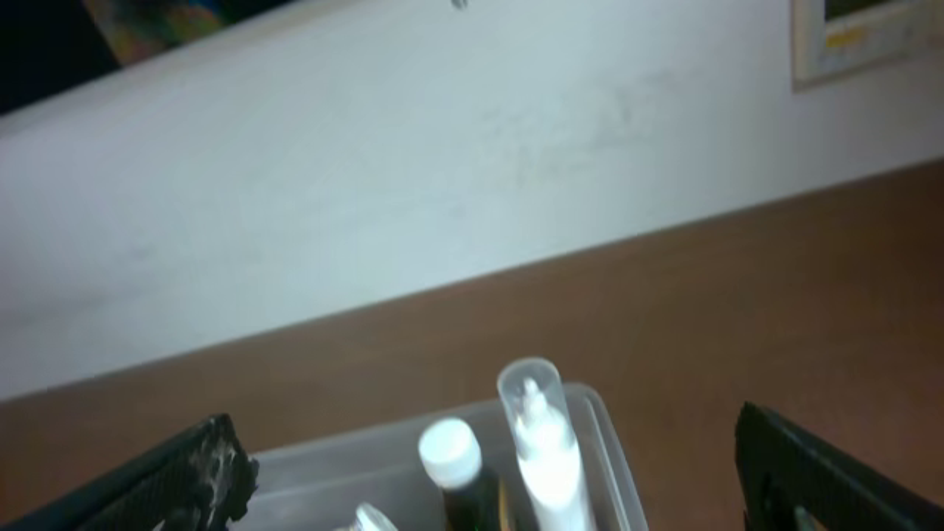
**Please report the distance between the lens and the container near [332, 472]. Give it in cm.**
31.4

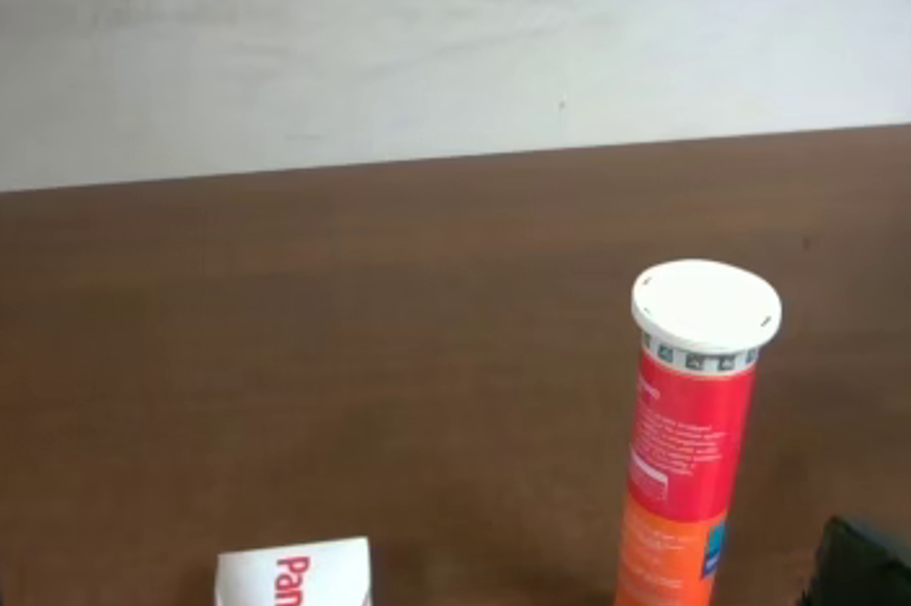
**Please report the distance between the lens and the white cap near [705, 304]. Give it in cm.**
20.0

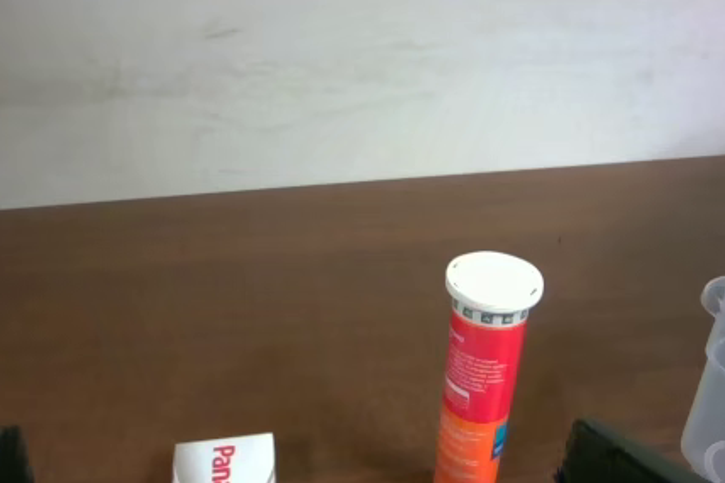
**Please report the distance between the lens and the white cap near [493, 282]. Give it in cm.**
20.0

